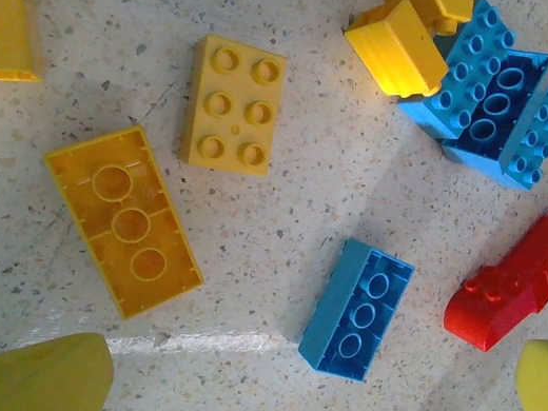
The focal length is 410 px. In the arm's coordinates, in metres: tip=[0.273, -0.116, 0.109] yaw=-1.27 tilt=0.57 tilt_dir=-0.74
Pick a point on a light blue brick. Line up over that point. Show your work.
Light blue brick: at (356, 309)
Going straight down, the gripper lands at: (202, 247)
Gap right in the picture ≈ 0.067 m
Gap up in the picture ≈ -0.034 m
Picture right, in the arm's axes = (cos(yaw), sin(yaw)) = (cos(-1.27), sin(-1.27)) = (0.296, -0.955)
Picture up, in the arm's axes = (-sin(yaw), cos(yaw)) = (0.955, 0.296)
Move = gap right · picture right + gap up · picture up = 0.067 · (0.296, -0.955) + (-0.034) · (0.955, 0.296) = (-0.013, -0.074) m
New position = tip + move = (0.273, -0.116) + (-0.013, -0.074) = (0.260, -0.190) m
Distance to move = √((-0.013)² + (-0.074)²) = 0.075 m
Already lined up (within 0.02 m)? 0.075 ≥ 0.02, so no
